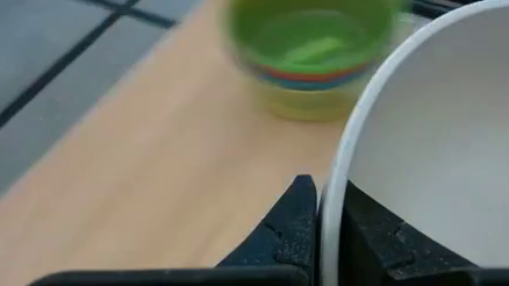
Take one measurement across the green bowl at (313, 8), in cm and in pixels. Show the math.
Physical size ≈ 11.7 cm
Edge pixels: (225, 13), (395, 20)
Size in the image = √((395 − 225)² + (20 − 13)²) = 170 px
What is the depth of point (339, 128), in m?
0.276
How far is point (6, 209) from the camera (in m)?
0.246
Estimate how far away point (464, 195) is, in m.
0.137
